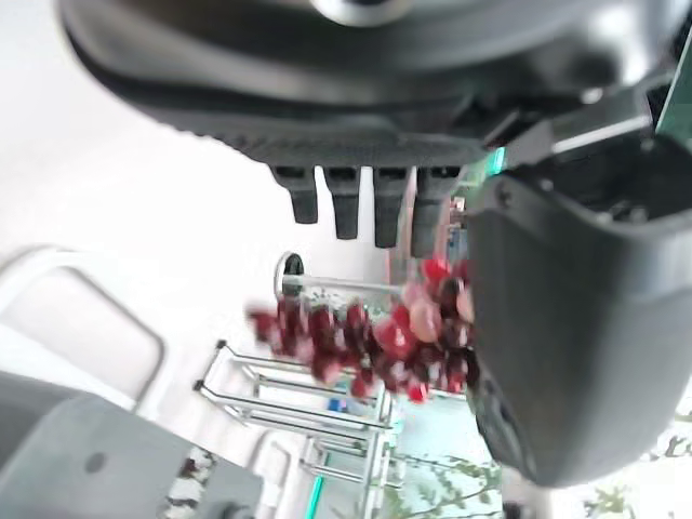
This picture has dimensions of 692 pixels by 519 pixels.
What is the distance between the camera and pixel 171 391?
3.431ft

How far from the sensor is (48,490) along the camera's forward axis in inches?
14.20

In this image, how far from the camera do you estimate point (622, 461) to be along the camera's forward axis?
0.07m

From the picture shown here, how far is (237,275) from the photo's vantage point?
1.30 m

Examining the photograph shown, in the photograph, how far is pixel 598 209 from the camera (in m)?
0.05

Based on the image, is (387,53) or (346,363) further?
(346,363)

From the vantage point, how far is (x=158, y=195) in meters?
0.93

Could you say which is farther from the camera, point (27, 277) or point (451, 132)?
point (27, 277)

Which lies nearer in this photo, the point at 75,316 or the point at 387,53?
the point at 387,53

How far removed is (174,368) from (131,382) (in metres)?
0.11

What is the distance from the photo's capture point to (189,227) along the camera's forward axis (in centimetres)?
104.6

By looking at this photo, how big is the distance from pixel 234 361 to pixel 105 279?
61.0 cm

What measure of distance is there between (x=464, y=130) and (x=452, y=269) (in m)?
0.09

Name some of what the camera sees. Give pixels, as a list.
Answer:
- grapes (368,342)

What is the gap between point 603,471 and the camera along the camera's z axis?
7.2cm

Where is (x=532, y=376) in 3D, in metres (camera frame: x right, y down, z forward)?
(0.034, 0.021, 0.066)

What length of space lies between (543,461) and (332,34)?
0.09 metres

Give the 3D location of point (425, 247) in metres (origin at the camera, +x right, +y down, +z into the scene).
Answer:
(0.026, -0.009, 0.139)
